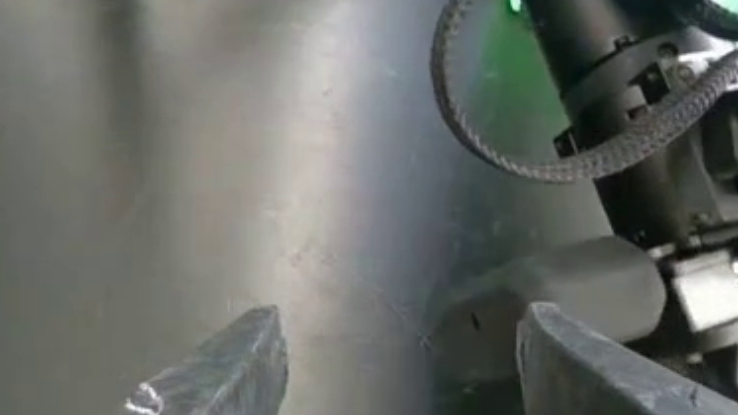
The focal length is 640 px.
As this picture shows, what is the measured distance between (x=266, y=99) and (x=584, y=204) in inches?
6.36

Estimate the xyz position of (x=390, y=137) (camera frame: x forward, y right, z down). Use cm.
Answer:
(31.4, 1.0, -3.4)

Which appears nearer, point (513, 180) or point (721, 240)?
point (721, 240)

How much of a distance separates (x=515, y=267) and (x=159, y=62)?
24.1 centimetres

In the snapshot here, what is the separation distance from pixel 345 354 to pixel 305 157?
10.8cm

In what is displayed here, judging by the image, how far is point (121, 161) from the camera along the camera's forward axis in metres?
0.281

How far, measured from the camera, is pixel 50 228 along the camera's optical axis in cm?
24.8

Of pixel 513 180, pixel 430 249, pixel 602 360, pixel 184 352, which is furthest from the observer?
pixel 513 180

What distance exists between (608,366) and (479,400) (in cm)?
14.2

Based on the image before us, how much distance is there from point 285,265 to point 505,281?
10.0 centimetres

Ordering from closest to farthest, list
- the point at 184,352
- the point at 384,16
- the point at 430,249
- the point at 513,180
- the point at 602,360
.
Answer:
the point at 602,360
the point at 184,352
the point at 430,249
the point at 513,180
the point at 384,16

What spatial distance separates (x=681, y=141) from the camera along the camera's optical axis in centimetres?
17.6

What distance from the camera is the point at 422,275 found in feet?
0.823

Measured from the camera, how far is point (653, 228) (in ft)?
0.602

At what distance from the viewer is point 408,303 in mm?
240

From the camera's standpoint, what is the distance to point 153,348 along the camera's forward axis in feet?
0.700

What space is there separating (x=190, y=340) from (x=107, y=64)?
18.4 centimetres

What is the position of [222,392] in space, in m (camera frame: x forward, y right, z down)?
(0.071, -0.016, 0.021)

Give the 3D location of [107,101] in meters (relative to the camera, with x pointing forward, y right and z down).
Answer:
(0.312, -0.127, -0.051)

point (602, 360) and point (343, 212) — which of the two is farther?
point (343, 212)

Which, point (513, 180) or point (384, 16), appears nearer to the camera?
point (513, 180)

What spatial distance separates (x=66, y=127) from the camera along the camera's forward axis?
0.293 metres

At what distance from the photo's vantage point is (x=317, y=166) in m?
0.292
